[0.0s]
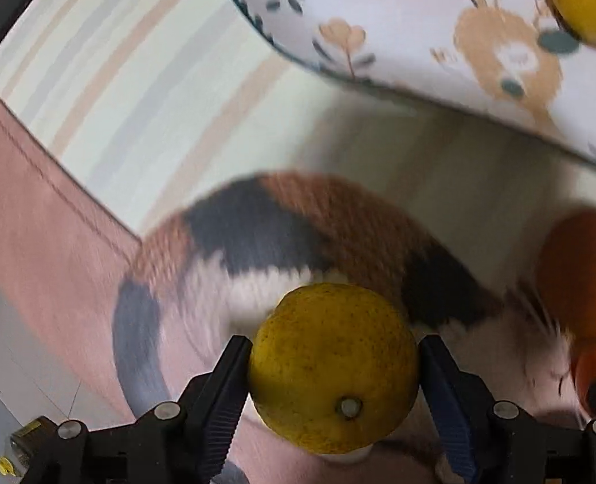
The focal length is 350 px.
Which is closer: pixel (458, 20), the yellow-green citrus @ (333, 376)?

the yellow-green citrus @ (333, 376)

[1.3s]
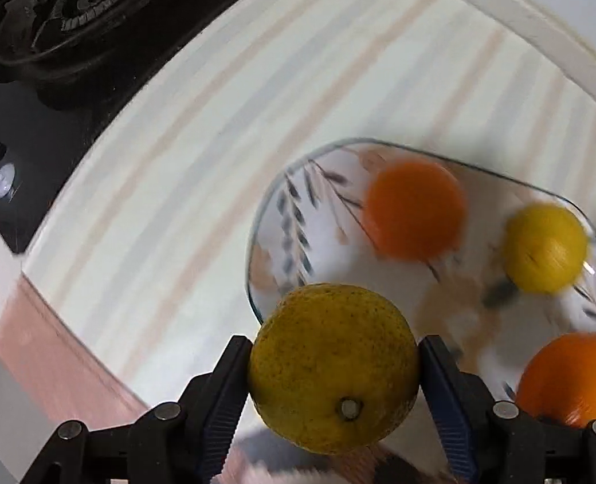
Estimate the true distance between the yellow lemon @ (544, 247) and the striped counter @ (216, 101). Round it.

roughly 26 cm

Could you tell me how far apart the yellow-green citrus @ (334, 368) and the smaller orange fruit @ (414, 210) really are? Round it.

roughly 12 cm

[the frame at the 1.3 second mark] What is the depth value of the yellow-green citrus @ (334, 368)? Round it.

roughly 9 cm

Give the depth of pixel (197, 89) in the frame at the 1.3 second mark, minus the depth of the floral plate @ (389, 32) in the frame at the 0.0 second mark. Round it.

13 cm

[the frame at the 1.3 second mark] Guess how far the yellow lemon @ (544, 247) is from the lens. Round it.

roughly 17 cm

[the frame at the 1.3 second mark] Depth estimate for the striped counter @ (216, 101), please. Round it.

roughly 26 cm

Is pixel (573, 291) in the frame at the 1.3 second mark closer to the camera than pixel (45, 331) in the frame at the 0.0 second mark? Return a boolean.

false

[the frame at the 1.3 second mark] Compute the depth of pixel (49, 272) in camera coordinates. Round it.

roughly 24 cm

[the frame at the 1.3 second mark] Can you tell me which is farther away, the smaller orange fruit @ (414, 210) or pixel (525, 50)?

pixel (525, 50)

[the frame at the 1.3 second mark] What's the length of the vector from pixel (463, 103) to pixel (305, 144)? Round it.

roughly 14 cm

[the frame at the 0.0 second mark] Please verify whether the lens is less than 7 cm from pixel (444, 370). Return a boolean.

false

